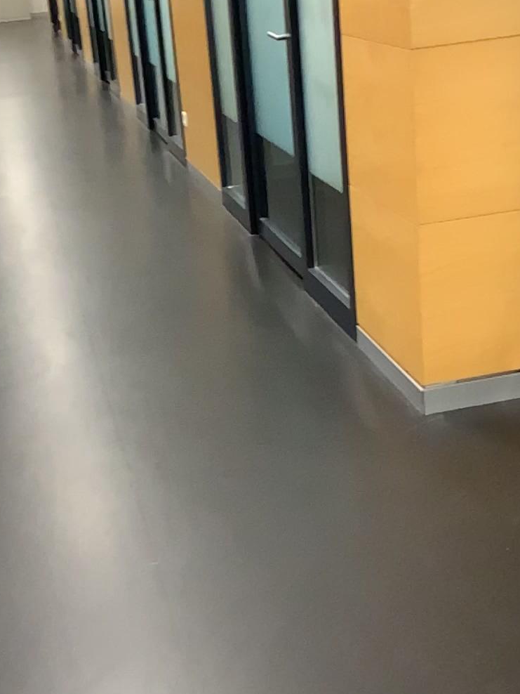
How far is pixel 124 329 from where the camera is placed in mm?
4203

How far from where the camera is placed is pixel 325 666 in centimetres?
233

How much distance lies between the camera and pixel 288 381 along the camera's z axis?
3689 millimetres

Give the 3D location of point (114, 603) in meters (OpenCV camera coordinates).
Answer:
(-0.33, 0.58, 2.58)

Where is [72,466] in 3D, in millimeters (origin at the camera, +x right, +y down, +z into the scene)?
(-539, 340, 3218)

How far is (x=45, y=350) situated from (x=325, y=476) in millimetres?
1412

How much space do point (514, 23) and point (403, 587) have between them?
5.05 feet

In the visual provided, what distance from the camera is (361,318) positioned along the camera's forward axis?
3.65 metres

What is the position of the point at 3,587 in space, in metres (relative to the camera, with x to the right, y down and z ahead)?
(-0.61, 0.57, 2.67)

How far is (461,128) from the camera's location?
311cm

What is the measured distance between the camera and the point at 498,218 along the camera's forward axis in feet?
10.6

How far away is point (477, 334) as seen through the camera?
11.0 feet

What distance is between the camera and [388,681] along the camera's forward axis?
227 centimetres

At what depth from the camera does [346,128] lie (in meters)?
3.24
